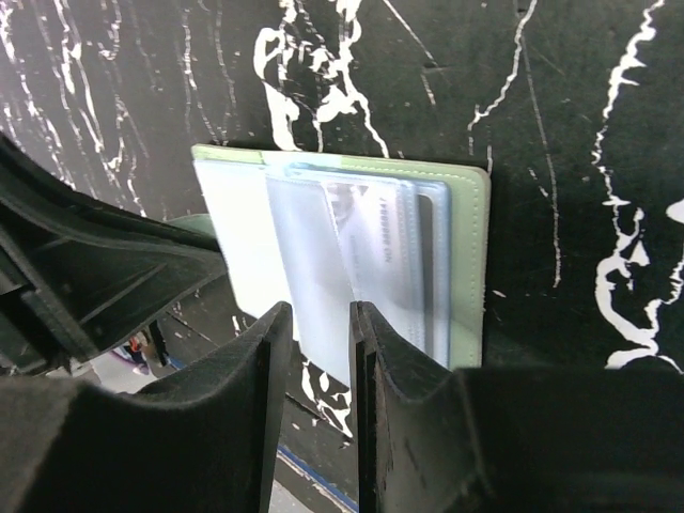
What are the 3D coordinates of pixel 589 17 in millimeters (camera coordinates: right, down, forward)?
(58, -57, 97)

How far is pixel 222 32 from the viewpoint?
0.177m

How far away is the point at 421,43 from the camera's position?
125mm

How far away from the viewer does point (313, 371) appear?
246mm

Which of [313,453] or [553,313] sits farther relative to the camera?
[313,453]

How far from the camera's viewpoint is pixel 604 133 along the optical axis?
10.5 centimetres

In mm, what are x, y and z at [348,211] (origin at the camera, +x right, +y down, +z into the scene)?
(2, -18, 155)

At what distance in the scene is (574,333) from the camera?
0.132 metres

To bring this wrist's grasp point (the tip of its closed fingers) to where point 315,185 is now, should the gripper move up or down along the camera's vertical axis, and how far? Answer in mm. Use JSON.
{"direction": "up", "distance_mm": 46}

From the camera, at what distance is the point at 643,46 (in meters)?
0.093

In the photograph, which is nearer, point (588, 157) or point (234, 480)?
point (234, 480)

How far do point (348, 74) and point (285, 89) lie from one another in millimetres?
34

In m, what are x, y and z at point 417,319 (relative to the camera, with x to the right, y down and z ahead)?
(0.028, 0.022, 0.158)

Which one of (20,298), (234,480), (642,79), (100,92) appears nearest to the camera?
(234,480)

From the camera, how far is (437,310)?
0.153 m

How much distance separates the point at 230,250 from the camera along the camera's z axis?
0.225 meters

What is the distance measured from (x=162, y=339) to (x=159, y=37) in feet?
0.953

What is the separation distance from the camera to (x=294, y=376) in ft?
0.866

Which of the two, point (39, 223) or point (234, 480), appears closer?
point (234, 480)

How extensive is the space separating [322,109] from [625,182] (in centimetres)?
10.4

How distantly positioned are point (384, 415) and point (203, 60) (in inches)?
7.38

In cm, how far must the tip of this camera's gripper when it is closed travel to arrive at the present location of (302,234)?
4.1

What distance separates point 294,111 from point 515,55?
89 mm

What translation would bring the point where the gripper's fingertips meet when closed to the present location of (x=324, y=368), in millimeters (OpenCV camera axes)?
(-1, 37, 61)

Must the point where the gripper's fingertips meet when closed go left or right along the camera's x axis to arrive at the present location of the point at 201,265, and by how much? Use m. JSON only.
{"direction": "left", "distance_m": 0.070}

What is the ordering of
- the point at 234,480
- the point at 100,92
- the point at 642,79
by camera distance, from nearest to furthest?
the point at 234,480 < the point at 642,79 < the point at 100,92
